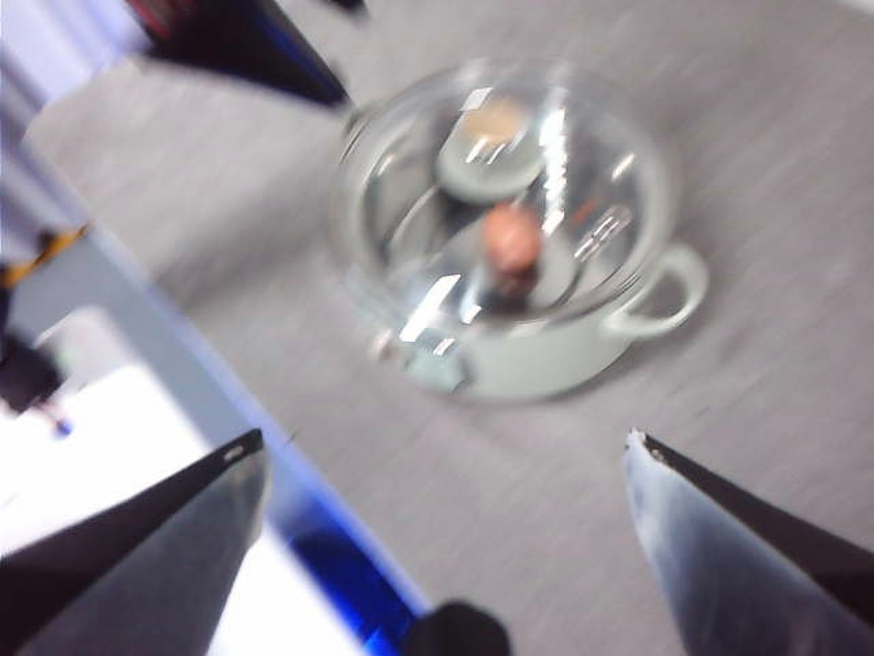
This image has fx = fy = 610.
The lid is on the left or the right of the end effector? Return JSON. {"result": "right"}
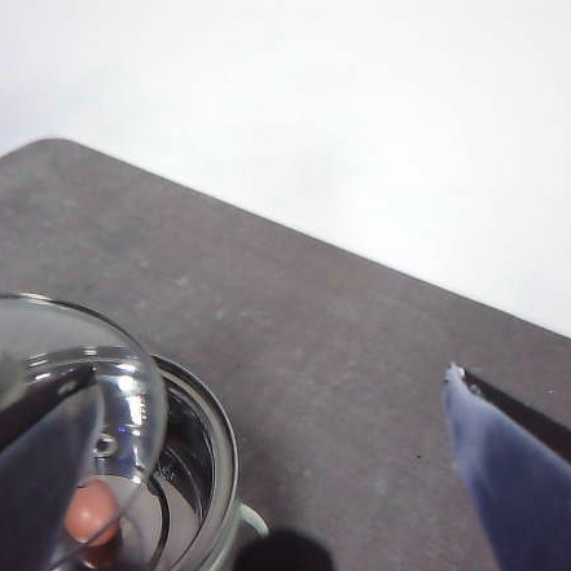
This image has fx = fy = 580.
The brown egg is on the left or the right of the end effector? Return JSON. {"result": "left"}
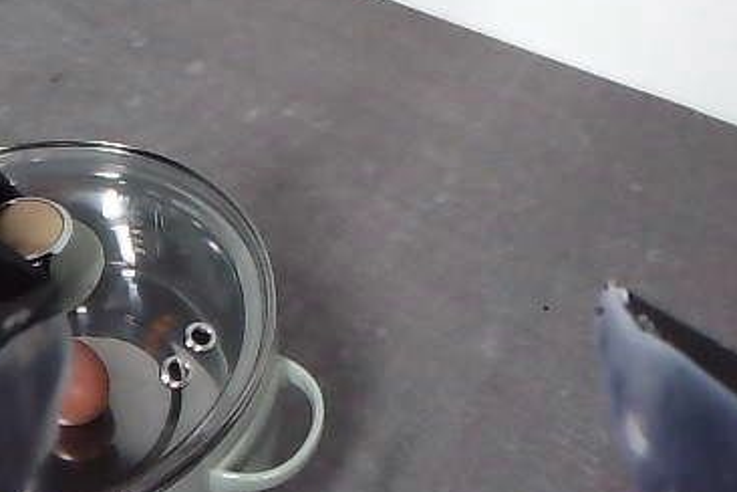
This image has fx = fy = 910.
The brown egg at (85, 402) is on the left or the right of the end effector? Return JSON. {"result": "left"}
